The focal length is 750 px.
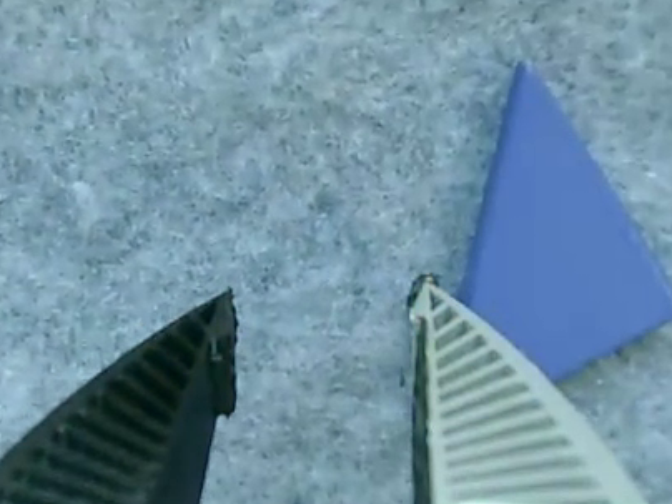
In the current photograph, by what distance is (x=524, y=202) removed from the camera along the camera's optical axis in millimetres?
122

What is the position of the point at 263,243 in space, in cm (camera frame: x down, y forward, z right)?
(-0.1, 13.6, -1.3)

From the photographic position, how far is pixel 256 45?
0.127 meters

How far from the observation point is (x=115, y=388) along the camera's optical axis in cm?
10.1

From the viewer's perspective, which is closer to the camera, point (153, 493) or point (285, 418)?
point (153, 493)

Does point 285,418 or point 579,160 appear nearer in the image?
point 579,160

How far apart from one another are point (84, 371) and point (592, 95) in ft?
0.346

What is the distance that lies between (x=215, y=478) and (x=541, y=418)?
7.7 cm

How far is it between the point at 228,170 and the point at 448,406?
0.193 feet

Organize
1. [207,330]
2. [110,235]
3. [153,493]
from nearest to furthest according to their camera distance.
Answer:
1. [153,493]
2. [207,330]
3. [110,235]

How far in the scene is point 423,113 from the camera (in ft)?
0.419

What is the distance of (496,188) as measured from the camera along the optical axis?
0.400ft

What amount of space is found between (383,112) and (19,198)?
0.070 metres

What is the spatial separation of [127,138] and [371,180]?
0.147 feet

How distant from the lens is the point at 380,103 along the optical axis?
0.128 meters

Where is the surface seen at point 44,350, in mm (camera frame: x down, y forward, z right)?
(19, 145, -57)

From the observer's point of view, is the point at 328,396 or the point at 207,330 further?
the point at 328,396

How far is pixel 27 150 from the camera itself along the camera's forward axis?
135 millimetres

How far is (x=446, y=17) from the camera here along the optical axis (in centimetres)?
12.3

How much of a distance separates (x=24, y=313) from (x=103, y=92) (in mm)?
47

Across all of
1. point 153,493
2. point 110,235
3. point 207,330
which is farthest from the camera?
point 110,235

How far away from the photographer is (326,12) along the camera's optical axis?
0.124m

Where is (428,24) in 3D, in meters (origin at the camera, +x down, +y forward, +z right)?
(-0.038, 0.124, 0.015)
